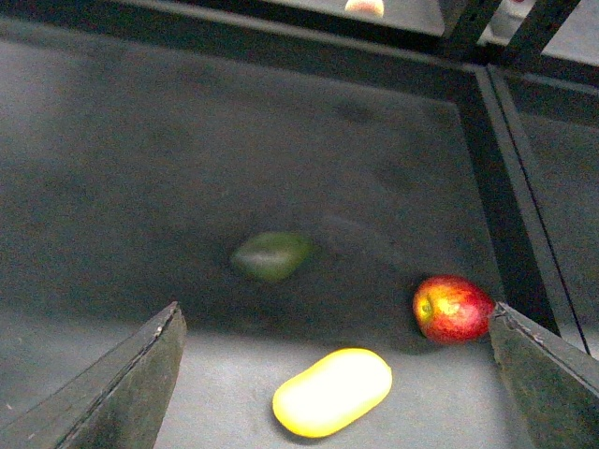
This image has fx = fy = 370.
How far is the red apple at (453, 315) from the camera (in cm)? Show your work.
True span ≈ 7.4 cm
Endpoints: (453, 275), (453, 343)
Span in pixels = 343 − 275 = 68 px
Distance = focal length × true span ÷ span in pixels = 370 × 7.4 ÷ 68 = 40.3 cm
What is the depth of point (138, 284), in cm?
40.8
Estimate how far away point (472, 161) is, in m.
0.599
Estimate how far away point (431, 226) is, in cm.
51.5
